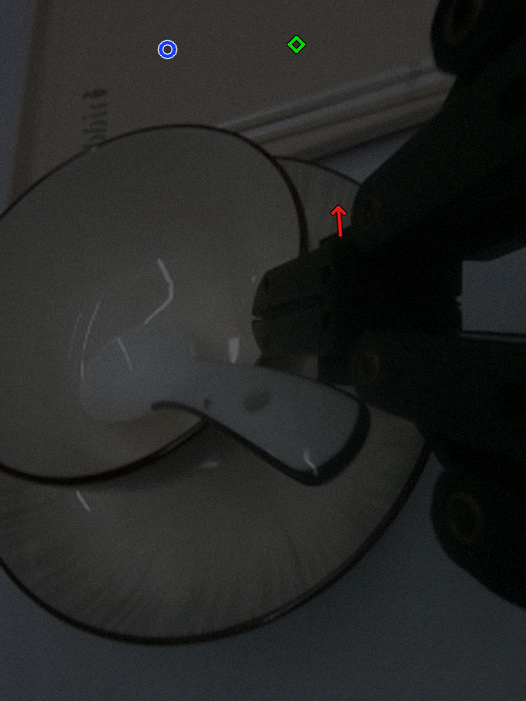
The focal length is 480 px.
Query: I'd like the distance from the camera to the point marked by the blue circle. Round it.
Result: 12 in.
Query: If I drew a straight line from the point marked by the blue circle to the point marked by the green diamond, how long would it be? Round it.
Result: 4 in.
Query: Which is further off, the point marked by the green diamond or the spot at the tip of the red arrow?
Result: The point marked by the green diamond.
